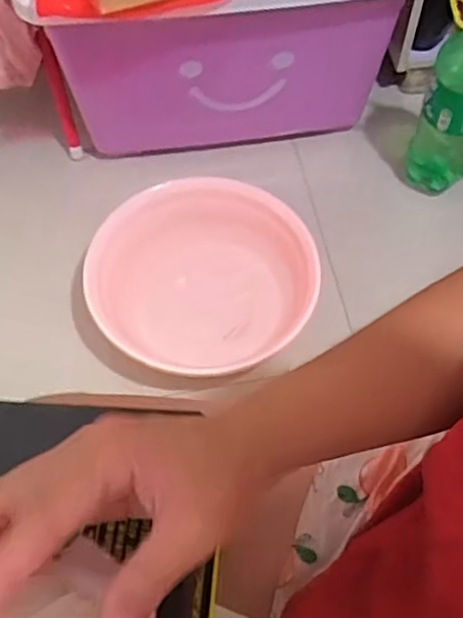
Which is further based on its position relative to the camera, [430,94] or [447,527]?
[430,94]

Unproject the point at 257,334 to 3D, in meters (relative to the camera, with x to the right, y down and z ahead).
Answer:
(0.040, 0.039, 0.996)

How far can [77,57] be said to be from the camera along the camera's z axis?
102.9cm

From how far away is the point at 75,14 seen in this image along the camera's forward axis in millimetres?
867

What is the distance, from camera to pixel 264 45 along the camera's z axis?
1.005 metres

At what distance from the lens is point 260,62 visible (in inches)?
40.89

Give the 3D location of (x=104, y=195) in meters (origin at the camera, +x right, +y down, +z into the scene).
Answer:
(-0.226, -0.201, 1.246)

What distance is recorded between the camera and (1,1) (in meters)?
1.037

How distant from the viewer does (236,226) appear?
41.18 inches

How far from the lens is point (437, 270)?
1126 millimetres

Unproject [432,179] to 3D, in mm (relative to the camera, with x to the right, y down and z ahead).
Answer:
(349, -224, 1154)

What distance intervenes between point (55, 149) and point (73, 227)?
136 millimetres

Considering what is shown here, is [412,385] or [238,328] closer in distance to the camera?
[412,385]

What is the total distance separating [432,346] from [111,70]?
835mm

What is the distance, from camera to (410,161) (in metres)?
1.154

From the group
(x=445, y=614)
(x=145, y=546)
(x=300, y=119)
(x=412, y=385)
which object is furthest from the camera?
(x=300, y=119)

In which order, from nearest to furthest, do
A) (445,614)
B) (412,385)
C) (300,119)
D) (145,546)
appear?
(145,546)
(445,614)
(412,385)
(300,119)

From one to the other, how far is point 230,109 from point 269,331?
385mm

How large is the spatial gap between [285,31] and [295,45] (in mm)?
39

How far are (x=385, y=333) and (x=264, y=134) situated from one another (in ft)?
2.986

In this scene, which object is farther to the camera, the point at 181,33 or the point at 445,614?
the point at 181,33

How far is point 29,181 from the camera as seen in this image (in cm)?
124.3

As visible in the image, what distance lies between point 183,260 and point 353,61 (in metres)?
0.419
